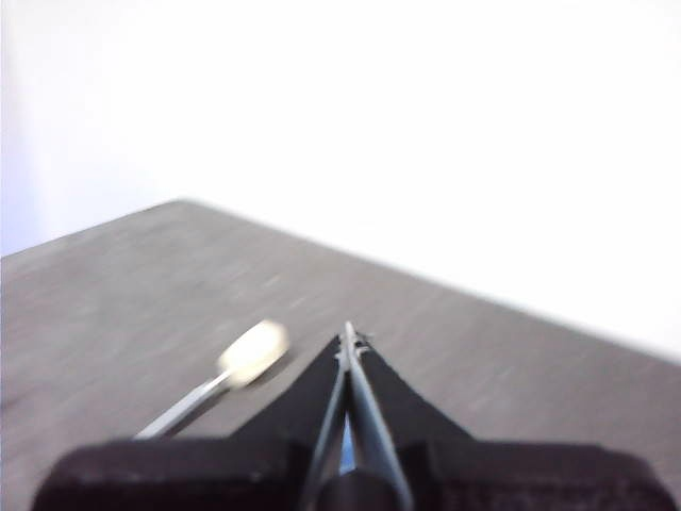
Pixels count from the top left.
- depth to the brush at (x=229, y=373): 59.8 centimetres
- the spot at pixel (x=334, y=66) depth estimate: 82.0 centimetres
- more distant: the spot at pixel (x=201, y=227) or the spot at pixel (x=44, y=427): the spot at pixel (x=201, y=227)
